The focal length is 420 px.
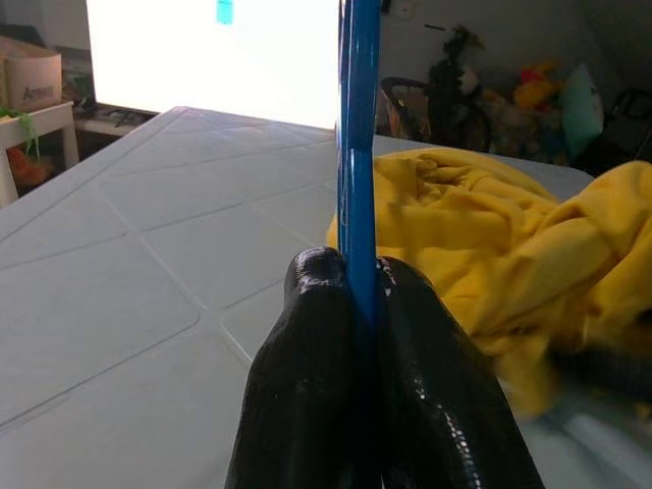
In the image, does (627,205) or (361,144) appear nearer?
(361,144)

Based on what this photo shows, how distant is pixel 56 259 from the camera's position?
0.854ft

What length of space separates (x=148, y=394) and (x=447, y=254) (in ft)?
0.548

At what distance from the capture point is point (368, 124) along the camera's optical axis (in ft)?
0.310

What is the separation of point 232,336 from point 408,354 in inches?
7.14

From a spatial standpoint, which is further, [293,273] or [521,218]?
[521,218]

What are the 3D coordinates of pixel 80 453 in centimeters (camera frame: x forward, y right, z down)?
(15.7, -9.4, 8.0)

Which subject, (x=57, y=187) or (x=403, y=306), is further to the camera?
(x=57, y=187)

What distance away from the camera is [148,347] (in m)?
0.210

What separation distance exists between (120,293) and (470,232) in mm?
205

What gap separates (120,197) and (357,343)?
33.7 cm

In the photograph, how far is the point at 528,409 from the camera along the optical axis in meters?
0.200

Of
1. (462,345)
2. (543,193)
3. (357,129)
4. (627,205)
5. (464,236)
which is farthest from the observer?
(543,193)

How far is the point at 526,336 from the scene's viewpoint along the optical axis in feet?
0.640

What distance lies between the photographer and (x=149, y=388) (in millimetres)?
189

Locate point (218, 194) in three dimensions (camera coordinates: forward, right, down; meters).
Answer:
(0.396, -0.106, -0.046)

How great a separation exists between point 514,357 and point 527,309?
26 mm

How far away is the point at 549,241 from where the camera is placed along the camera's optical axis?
18.8 cm

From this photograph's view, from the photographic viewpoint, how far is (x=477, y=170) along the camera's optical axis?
33.9 cm

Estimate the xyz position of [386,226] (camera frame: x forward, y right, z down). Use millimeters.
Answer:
(228, 31, -9)

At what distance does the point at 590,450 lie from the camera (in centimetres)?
20.4

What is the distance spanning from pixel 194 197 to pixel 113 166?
101 millimetres

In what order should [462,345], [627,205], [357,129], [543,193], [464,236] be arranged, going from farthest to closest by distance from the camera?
[543,193], [464,236], [627,205], [357,129], [462,345]
